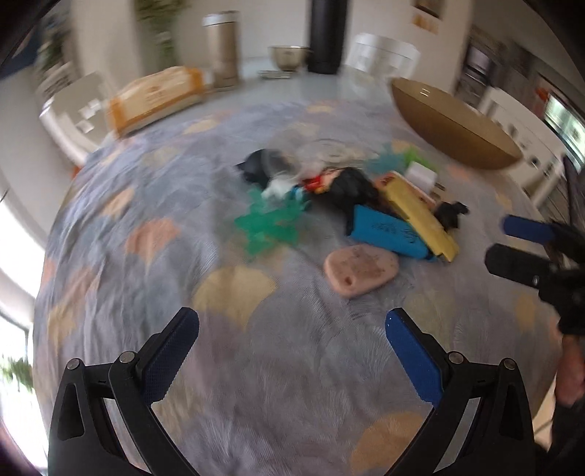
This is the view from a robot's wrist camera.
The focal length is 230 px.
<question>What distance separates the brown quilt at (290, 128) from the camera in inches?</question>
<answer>brown quilt not found</answer>
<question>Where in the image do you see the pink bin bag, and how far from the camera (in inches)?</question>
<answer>no pink bin bag in this image</answer>
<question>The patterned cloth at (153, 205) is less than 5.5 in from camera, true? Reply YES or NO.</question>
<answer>NO</answer>
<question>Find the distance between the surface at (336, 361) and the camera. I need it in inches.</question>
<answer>4.7 in</answer>
